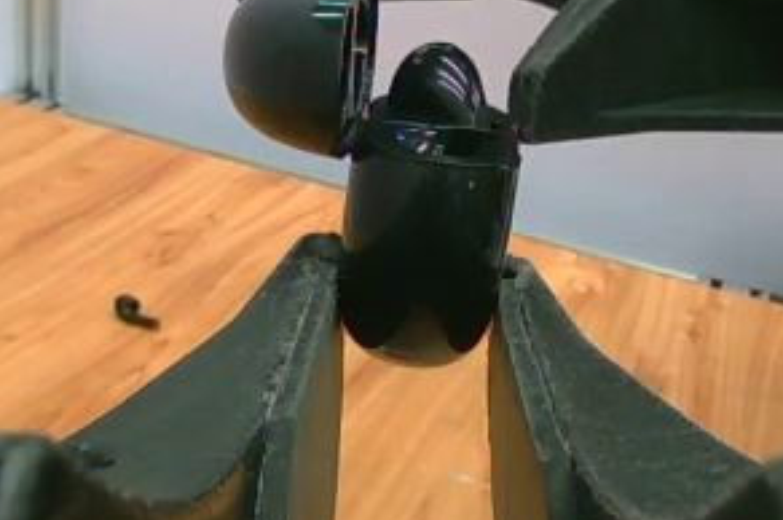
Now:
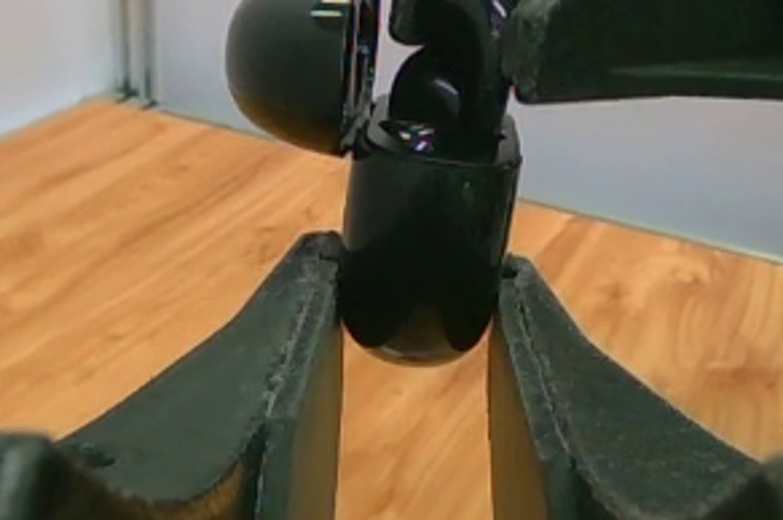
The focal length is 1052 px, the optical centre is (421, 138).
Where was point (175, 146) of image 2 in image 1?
[78, 148]
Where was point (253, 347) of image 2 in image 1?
on the gripper
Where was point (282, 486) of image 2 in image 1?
on the gripper
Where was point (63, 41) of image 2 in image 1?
out of view
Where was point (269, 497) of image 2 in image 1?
on the gripper
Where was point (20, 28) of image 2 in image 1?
out of view
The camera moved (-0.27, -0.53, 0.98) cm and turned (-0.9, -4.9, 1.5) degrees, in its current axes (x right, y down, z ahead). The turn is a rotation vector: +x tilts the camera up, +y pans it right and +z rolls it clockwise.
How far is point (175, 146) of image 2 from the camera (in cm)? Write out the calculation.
Same point in image 1: (78, 148)
Lens distortion: small
With the camera's turn undone = (78, 148) rotated by (0.9, 4.9, -1.5) degrees = (175, 139)
Shift in y = 139 - 146 = -7 px, too small to triangulate
Depth by eye ~ 85.7 cm
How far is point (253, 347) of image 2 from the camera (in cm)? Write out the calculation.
Same point in image 1: it moves with the camera, so can't triangulate
Depth by eye ~ 10.2 cm
